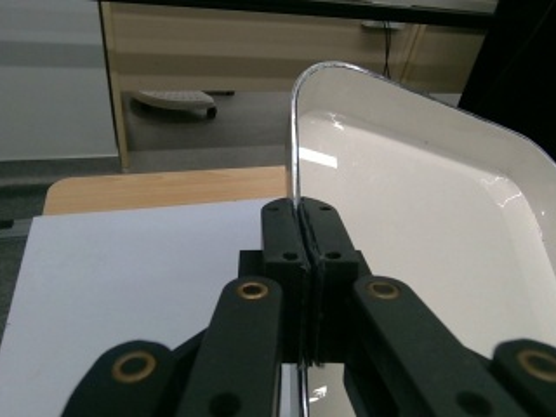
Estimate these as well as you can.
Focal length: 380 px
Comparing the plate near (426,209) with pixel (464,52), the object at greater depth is pixel (464,52).
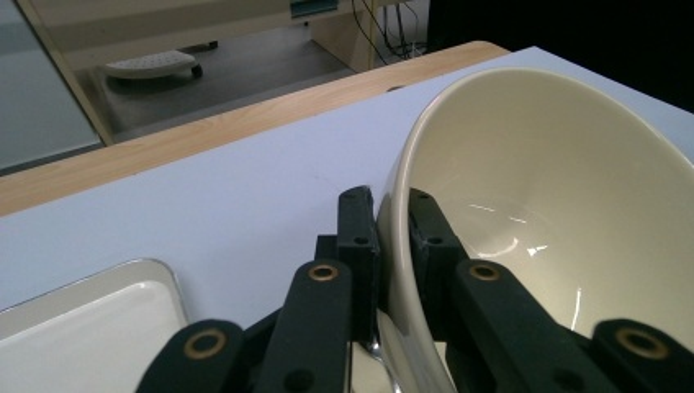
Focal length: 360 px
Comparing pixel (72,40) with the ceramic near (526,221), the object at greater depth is pixel (72,40).
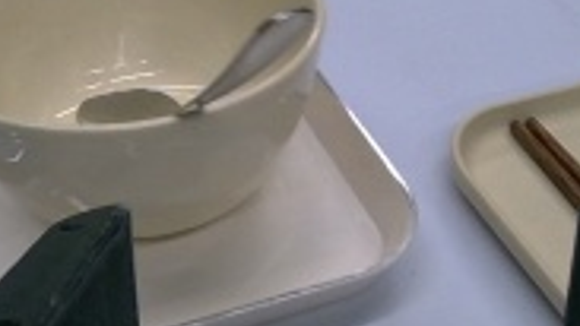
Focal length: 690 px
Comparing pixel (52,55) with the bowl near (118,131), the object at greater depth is pixel (52,55).
